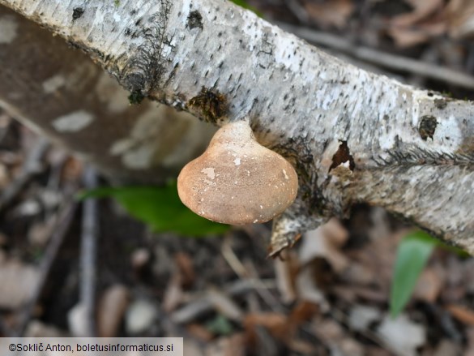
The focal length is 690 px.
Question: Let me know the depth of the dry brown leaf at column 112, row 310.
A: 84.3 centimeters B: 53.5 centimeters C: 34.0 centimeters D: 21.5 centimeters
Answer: B: 53.5 centimeters

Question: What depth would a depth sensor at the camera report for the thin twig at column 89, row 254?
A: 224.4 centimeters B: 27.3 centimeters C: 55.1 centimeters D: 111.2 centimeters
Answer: C: 55.1 centimeters

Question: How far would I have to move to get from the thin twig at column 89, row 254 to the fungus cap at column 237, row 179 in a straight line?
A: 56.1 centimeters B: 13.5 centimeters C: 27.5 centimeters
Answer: C: 27.5 centimeters

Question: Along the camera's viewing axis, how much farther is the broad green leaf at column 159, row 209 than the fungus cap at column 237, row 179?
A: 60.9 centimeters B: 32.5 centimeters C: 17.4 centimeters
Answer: C: 17.4 centimeters

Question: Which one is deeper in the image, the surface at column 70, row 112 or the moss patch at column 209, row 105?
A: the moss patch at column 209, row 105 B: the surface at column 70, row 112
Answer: B: the surface at column 70, row 112

